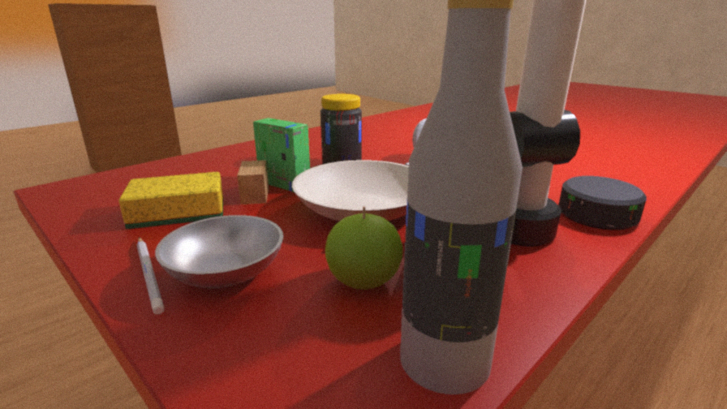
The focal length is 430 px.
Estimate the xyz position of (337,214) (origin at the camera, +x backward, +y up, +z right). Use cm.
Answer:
(-43.8, -1.0, -2.7)

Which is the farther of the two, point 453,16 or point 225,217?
point 225,217

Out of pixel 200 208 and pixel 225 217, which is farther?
pixel 200 208

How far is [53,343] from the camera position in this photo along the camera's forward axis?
1278 millimetres

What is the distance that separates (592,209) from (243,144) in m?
0.57

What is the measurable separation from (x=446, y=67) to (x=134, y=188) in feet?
1.32

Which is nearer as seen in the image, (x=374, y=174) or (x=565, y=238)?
(x=565, y=238)

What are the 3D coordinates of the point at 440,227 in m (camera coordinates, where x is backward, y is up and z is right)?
(-0.221, -0.012, 0.039)

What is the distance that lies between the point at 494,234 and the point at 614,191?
1.076 feet

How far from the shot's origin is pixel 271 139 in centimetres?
55.6

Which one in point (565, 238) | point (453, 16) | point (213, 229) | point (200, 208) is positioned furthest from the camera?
point (200, 208)

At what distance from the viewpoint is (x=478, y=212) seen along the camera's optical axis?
213 millimetres

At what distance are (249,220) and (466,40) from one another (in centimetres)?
28.8

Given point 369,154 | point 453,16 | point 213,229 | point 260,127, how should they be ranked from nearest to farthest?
point 453,16, point 213,229, point 260,127, point 369,154

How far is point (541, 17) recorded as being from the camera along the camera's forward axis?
0.36 m

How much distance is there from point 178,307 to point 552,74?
36.8 cm

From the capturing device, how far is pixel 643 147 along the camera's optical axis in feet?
2.51

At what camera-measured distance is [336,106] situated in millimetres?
600

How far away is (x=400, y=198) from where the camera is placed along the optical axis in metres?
0.53

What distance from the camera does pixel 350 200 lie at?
528mm

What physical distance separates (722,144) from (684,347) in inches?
30.54

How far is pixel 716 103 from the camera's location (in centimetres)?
116.0

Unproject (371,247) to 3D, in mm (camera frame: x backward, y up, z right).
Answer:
(-331, -33, 6)
